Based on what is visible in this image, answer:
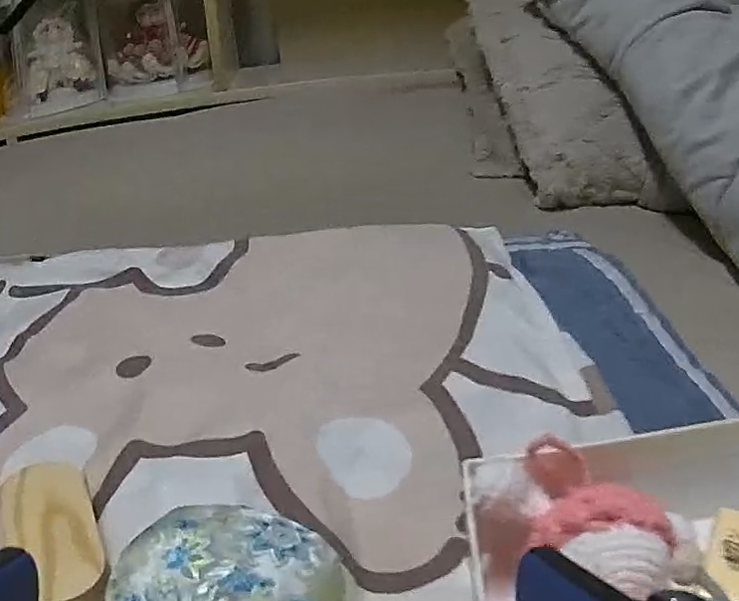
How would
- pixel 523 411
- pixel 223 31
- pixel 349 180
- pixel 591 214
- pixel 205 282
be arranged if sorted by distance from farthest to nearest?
pixel 223 31 → pixel 349 180 → pixel 591 214 → pixel 205 282 → pixel 523 411

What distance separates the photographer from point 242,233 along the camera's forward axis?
65.6cm

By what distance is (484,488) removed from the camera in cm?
25.8

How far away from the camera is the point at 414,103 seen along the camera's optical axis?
0.983 m

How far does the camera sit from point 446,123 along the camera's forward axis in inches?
36.21

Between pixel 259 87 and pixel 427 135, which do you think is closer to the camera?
pixel 427 135

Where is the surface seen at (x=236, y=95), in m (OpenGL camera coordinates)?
(-0.189, 0.304, -1.048)

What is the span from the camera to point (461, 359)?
0.412 metres

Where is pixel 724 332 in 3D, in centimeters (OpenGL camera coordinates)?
(24.8, -1.7, -47.5)

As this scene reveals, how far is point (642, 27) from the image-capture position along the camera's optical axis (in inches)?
25.14

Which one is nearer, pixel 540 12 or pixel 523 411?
pixel 523 411

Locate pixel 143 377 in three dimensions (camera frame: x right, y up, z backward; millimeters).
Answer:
(-134, -45, -425)

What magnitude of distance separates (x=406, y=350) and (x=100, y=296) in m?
0.237

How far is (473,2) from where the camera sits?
0.898 metres

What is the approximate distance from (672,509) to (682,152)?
391 millimetres

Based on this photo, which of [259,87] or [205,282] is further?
[259,87]

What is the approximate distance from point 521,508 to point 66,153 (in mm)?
850

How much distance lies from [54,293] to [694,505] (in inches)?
17.97

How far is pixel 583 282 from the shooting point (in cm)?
49.8

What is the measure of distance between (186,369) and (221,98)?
0.710m

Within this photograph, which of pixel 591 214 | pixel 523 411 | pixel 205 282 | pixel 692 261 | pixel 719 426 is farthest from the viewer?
pixel 591 214

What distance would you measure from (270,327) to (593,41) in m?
0.461

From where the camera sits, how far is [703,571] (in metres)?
0.234
